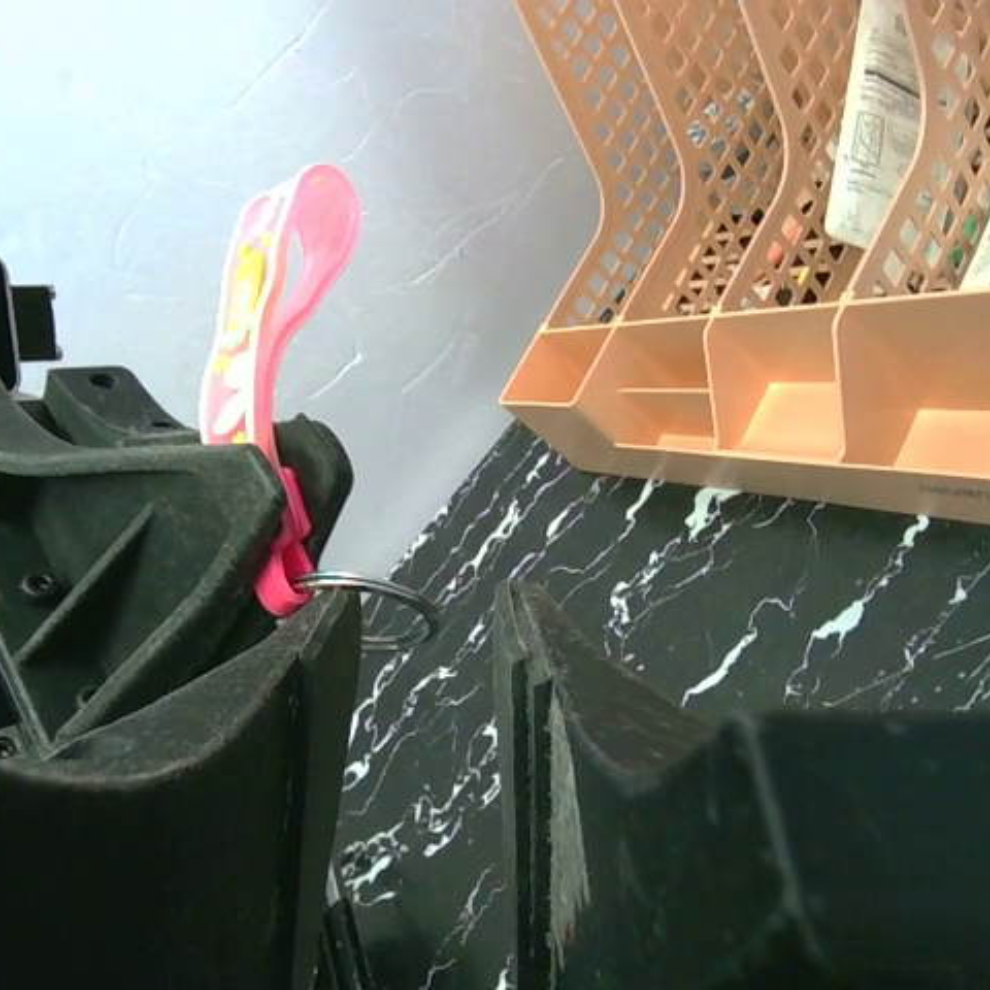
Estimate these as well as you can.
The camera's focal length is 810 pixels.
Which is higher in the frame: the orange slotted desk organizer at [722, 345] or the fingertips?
the orange slotted desk organizer at [722, 345]
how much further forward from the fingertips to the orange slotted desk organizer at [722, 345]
approximately 27.0 centimetres
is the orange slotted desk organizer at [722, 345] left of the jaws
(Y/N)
N
